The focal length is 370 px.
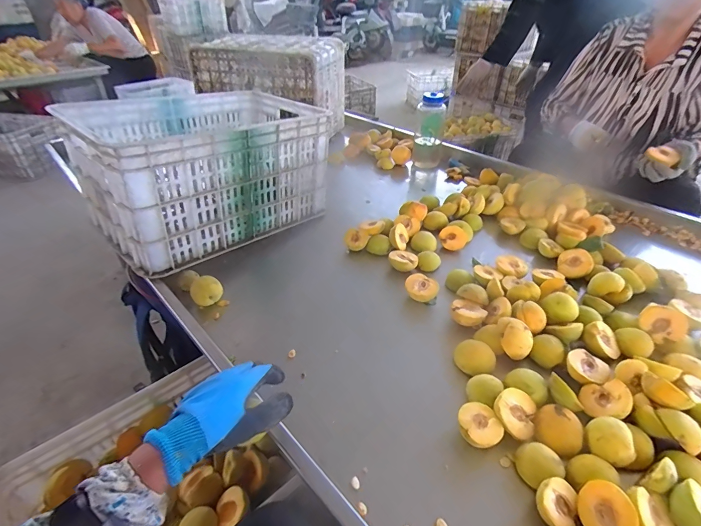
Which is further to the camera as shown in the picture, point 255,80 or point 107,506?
point 255,80

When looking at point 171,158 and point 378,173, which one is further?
point 378,173

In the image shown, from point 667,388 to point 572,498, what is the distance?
0.23 meters

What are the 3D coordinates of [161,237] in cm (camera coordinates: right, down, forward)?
(-36.2, -5.0, 71.7)

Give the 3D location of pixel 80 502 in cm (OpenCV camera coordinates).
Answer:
(-24.0, 21.3, 33.2)

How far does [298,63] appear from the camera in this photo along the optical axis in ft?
4.03

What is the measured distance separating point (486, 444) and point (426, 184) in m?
0.95

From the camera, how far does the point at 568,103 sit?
1.30 m

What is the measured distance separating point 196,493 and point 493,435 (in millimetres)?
491

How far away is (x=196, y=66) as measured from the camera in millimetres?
1317

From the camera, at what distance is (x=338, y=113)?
4.894 feet

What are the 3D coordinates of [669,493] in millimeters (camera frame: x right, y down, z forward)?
(386, 280, 453)

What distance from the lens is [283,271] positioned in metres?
0.88

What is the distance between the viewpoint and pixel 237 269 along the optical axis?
32.87 inches

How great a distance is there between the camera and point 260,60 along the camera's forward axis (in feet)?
4.17

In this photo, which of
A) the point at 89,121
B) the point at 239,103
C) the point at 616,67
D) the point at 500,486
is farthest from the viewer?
the point at 616,67

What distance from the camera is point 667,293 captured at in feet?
2.54

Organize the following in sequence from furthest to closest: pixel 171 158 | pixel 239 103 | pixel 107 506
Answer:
pixel 239 103 > pixel 171 158 > pixel 107 506

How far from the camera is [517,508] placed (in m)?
0.48

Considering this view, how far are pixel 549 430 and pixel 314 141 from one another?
75.1cm

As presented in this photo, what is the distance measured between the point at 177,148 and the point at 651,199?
1321 millimetres

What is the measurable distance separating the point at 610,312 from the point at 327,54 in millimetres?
1162
